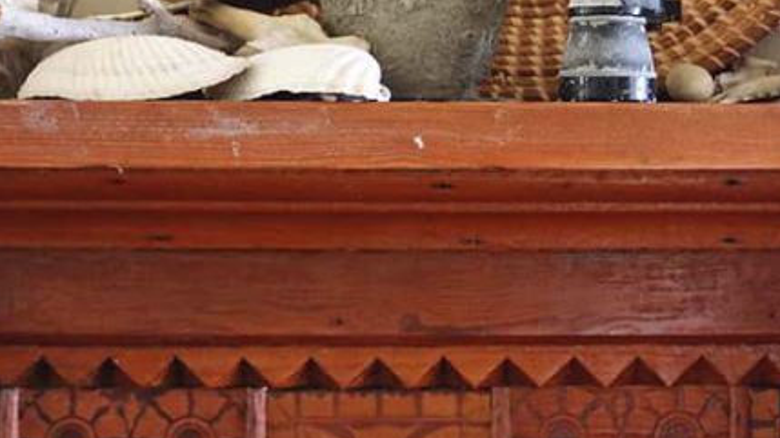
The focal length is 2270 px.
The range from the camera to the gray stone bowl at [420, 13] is 4.7 feet.
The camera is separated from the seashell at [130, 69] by 4.5 feet.
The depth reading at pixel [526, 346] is 4.9 feet.
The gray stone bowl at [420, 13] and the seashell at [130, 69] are 0.6 feet apart.
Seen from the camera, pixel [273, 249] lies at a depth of 4.9 feet.
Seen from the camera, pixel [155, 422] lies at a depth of 4.9 feet.
